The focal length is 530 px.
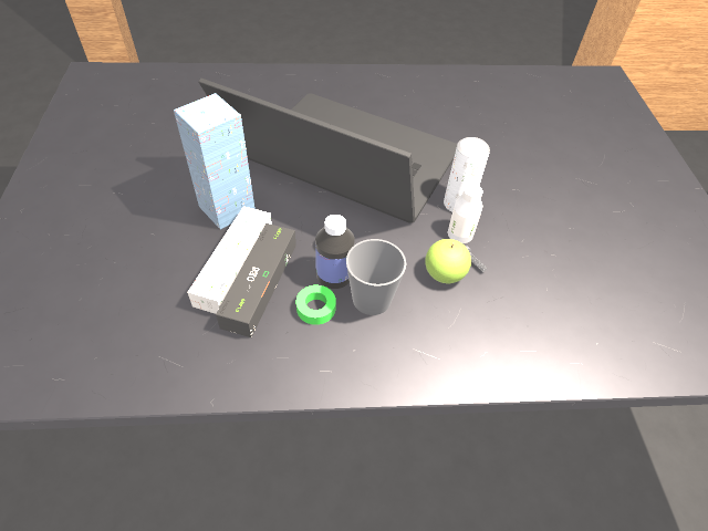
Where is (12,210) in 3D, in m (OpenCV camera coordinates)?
(-0.585, -0.094, 0.902)

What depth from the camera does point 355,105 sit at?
113.2 centimetres

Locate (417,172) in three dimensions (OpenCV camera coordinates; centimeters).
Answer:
(11.9, -17.6, 98.9)

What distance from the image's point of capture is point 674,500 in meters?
1.270

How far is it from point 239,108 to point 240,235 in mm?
196

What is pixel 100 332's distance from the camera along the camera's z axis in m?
0.761

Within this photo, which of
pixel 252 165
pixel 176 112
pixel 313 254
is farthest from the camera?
pixel 252 165

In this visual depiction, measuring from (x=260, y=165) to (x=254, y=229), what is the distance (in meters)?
0.205

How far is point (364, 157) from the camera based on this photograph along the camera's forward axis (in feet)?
2.534

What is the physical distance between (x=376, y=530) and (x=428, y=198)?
30.41 inches

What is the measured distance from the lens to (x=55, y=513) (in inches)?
47.14

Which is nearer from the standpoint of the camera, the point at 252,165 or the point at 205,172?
the point at 205,172

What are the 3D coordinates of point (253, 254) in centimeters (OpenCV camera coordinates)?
(-15.5, -1.6, 81.2)

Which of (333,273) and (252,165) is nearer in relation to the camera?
(333,273)

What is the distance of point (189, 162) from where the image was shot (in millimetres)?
835

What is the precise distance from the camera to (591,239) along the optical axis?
0.915 m

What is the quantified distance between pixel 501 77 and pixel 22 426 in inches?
45.00

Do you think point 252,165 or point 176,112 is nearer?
point 176,112

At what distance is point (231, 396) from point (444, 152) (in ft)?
2.013

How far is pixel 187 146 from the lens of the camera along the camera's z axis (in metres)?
0.804

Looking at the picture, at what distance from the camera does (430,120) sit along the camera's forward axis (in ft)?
3.646

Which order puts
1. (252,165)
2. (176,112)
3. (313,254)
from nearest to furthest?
(176,112) < (313,254) < (252,165)

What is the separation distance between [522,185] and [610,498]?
819 millimetres
